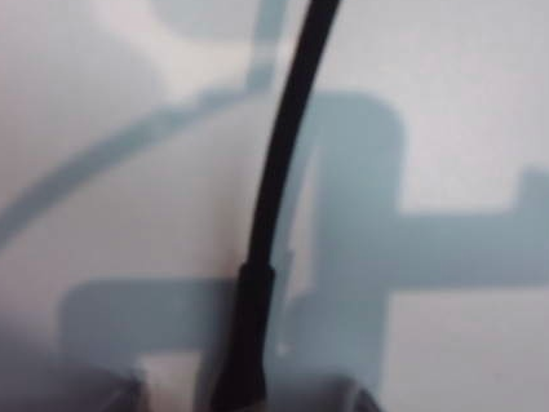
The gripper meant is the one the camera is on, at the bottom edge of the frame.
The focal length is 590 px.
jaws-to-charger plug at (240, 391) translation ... Left 0.1 centimetres, then up 0.3 centimetres, then back 0.2 centimetres
